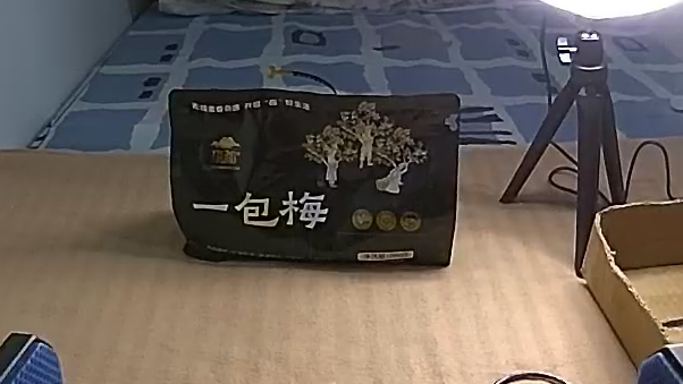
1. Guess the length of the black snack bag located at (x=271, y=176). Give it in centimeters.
Approx. 23.4 cm.
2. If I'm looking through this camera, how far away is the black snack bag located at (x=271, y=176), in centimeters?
Approx. 56.7 cm.
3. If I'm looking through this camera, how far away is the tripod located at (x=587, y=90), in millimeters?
Approx. 569 mm.
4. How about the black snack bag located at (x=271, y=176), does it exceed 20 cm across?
No.
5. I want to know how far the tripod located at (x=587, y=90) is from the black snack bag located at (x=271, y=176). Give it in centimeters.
Approx. 27.6 cm.
